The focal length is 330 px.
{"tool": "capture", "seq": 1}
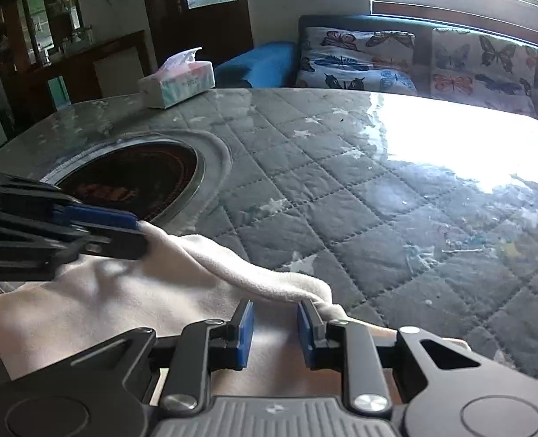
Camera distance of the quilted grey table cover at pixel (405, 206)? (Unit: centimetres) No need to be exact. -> About 26 cm
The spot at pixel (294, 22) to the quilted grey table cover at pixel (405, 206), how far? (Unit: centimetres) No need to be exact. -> About 199 cm
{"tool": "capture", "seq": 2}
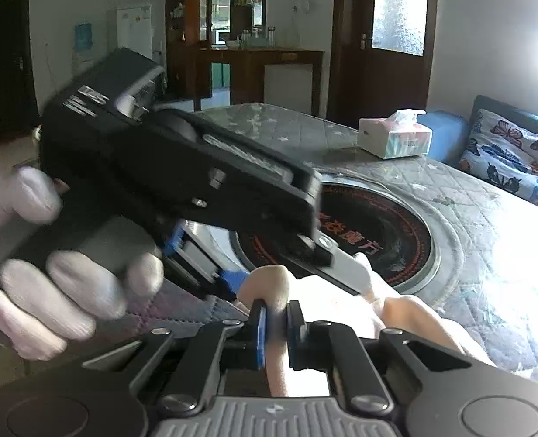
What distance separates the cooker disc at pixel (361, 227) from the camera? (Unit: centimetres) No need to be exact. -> About 37 cm
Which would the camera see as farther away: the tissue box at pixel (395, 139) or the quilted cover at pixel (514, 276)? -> The tissue box
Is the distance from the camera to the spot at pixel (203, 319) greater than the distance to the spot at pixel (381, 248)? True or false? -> False
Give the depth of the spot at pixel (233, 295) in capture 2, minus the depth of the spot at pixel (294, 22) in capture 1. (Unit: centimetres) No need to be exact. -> -161 cm
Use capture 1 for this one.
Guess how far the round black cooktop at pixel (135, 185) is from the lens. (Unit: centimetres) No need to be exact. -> About 34 cm
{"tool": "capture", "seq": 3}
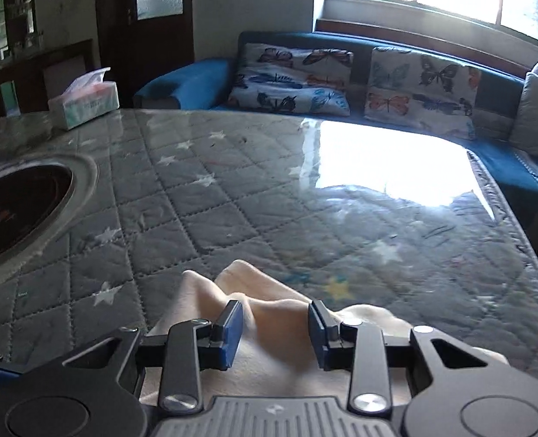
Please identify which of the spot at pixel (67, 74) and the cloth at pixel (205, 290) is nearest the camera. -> The cloth at pixel (205, 290)
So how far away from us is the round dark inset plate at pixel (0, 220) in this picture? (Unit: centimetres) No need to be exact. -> About 29 cm
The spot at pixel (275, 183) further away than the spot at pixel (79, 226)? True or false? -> True
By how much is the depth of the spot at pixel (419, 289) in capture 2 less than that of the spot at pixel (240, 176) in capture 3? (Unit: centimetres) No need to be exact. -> 7 cm
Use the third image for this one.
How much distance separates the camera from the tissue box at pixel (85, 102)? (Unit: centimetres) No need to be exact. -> About 50 cm
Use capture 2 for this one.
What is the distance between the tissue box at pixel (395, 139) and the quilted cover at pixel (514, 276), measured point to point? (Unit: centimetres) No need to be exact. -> About 33 cm
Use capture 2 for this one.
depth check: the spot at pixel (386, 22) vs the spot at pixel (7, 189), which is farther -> The spot at pixel (386, 22)
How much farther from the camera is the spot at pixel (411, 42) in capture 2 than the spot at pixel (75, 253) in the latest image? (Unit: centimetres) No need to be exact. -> 192 cm
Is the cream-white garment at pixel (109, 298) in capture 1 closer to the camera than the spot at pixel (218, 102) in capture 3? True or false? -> True
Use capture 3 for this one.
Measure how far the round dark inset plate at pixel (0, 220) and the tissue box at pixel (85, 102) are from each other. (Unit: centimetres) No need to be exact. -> About 31 cm
